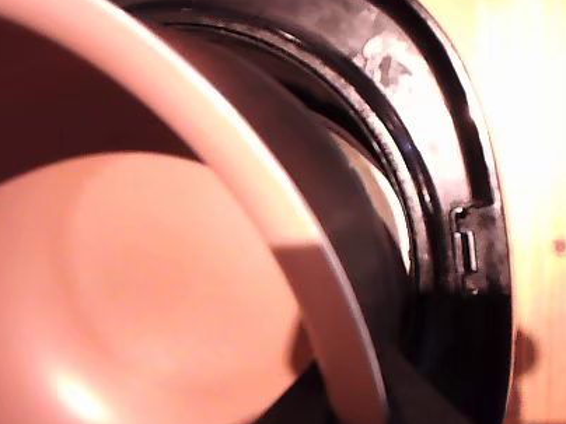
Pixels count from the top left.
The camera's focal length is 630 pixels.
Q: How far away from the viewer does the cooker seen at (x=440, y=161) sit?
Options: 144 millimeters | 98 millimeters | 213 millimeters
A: 213 millimeters
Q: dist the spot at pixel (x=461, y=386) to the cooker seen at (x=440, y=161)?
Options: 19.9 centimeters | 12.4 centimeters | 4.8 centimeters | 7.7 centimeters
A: 7.7 centimeters
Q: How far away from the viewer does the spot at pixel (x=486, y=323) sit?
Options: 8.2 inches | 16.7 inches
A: 8.2 inches
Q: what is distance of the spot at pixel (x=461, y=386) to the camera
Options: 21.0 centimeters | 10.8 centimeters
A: 21.0 centimeters
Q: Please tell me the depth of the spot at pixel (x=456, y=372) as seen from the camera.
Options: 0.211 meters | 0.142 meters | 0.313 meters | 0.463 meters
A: 0.211 meters
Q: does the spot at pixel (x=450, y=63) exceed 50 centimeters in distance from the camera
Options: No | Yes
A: No
